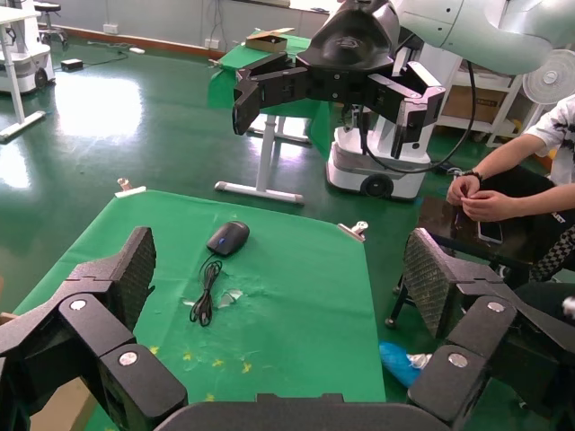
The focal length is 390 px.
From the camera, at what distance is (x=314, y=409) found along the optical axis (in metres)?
0.07

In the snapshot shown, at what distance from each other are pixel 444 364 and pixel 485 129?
3743mm

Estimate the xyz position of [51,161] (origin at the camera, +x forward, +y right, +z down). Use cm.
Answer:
(227.9, -144.6, -33.4)

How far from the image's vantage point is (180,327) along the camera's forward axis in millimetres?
623

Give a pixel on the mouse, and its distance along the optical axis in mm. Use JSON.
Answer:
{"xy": [228, 239], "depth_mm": 798}

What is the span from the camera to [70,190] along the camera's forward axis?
2.04m

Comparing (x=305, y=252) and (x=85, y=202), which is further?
(x=85, y=202)

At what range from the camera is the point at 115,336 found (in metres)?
0.09

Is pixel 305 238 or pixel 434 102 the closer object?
pixel 434 102

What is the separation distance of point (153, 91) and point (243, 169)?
64.97 inches

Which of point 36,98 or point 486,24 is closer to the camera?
point 486,24

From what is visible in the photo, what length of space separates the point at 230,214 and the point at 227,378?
431mm

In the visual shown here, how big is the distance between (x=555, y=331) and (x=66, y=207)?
7.145 feet

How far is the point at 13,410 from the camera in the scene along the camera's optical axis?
0.08 metres

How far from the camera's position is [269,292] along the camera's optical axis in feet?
2.37

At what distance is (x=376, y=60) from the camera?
0.34m

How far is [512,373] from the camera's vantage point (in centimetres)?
10.6

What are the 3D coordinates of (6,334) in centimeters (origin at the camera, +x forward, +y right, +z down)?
(9.1, -7.0, 3.0)
